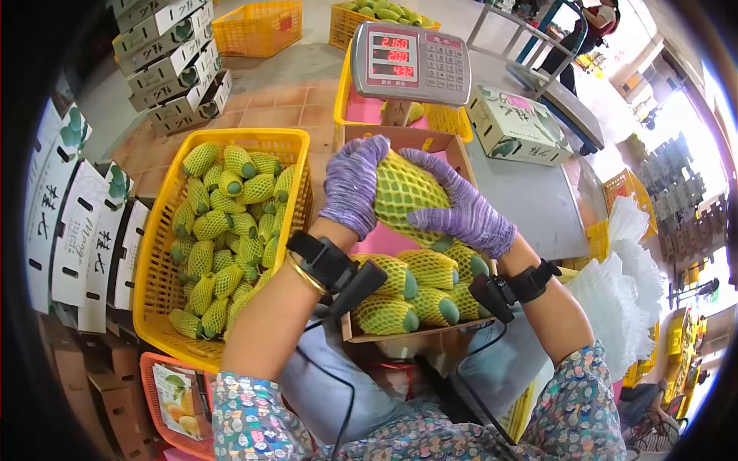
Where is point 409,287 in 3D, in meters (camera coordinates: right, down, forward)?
(0.038, 0.088, 0.368)

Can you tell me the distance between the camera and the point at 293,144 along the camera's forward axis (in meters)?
0.600

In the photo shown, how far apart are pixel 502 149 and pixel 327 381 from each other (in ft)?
2.687

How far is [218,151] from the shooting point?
0.530m

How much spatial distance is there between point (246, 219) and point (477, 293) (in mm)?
601

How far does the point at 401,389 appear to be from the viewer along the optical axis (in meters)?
0.470

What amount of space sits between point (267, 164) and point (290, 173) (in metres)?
0.086

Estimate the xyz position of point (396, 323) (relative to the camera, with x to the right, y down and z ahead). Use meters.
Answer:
(0.016, 0.142, 0.349)

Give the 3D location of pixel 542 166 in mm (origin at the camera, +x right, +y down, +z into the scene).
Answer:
(704, -296, 860)

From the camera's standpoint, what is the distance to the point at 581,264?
81.8cm

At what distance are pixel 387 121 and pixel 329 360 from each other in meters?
0.501

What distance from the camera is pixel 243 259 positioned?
0.604 meters

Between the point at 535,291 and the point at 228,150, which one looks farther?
the point at 228,150

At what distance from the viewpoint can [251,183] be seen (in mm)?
535

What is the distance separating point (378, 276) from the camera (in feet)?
0.768

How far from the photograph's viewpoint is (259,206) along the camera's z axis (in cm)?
64.0

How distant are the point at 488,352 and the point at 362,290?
1.112 ft

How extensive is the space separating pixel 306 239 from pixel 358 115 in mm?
888

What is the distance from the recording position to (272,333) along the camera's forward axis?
17.4 cm
